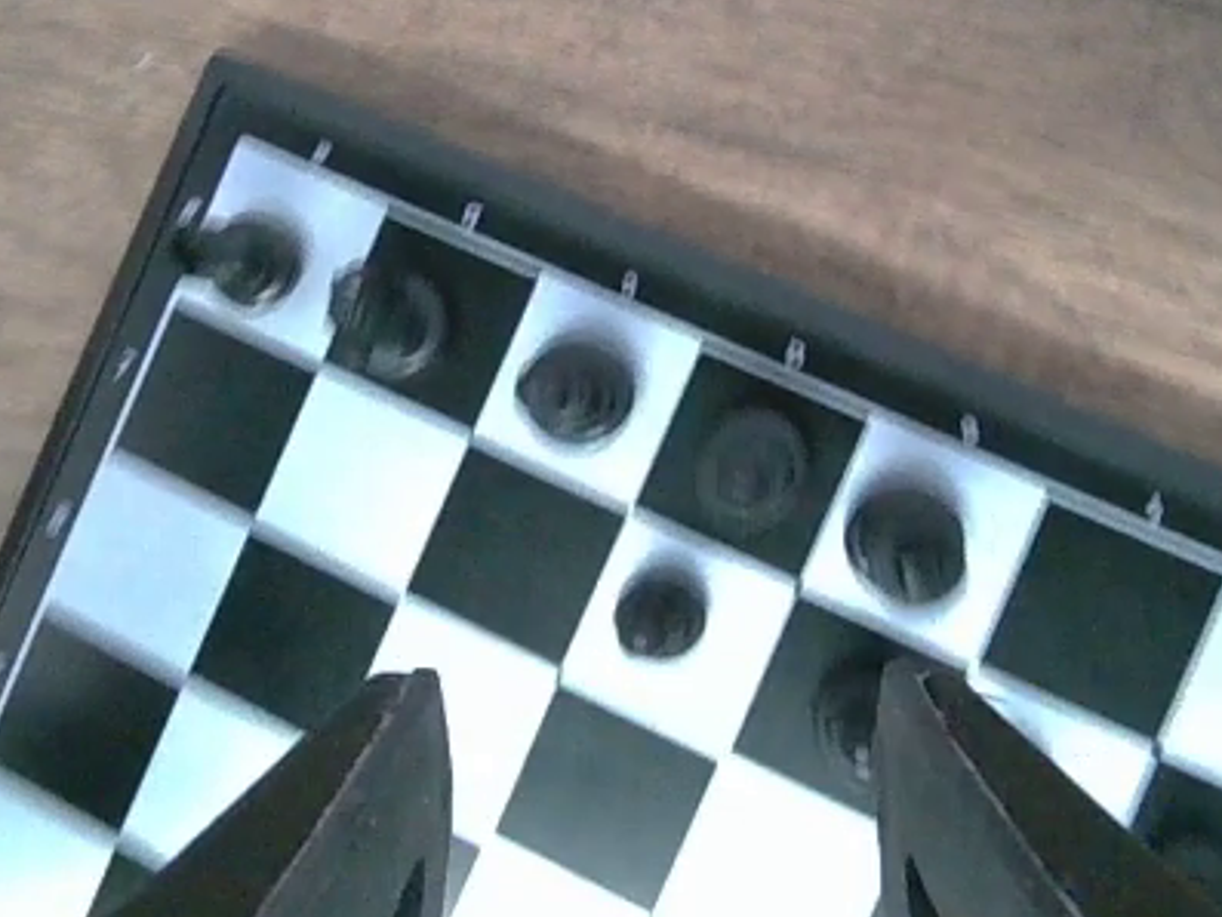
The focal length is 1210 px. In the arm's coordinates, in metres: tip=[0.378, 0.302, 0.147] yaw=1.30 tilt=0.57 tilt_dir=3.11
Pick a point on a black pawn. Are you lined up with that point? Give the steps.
Black pawn: at (903, 533)
Spot straight below the gripper: (755, 583)
Gap right in the image ≈ 0.024 m
Gap up in the image ≈ 0.010 m
Image right, in the arm's axes = (cos(yaw), sin(yaw)) = (cos(1.30), sin(1.30)) = (0.267, 0.964)
Image up, in the arm's axes = (-sin(yaw), cos(yaw)) = (-0.964, 0.267)
Move = gap right · image right + gap up · image up = 0.024 · (0.267, 0.964) + 0.010 · (-0.964, 0.267) = (-0.003, 0.026) m
New position = tip + move = (0.378, 0.302) + (-0.003, 0.026) = (0.375, 0.328) m
Distance to move = √((-0.003)² + 0.026²) = 0.026 m
Lined up (within 0.02 m)? 0.026 ≥ 0.02, so no
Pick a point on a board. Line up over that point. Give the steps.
Board: at (272, 512)
Spot straight below the gripper: (755, 583)
Gap right in the image ≈ -0.089 m
Gap up in the image ≈ 0.011 m
Image right, in the arm's axes = (cos(yaw), sin(yaw)) = (cos(1.30), sin(1.30)) = (0.267, 0.964)
Image up, in the arm's axes = (-sin(yaw), cos(yaw)) = (-0.964, 0.267)
Move = gap right · image right + gap up · image up = -0.089 · (0.267, 0.964) + 0.011 · (-0.964, 0.267) = (-0.034, -0.083) m
New position = tip + move = (0.378, 0.302) + (-0.034, -0.083) = (0.344, 0.219) m
Distance to move = √((-0.034)² + (-0.083)²) = 0.090 m
Lined up before moving (within 0.02 m)? 0.090 ≥ 0.02, so no
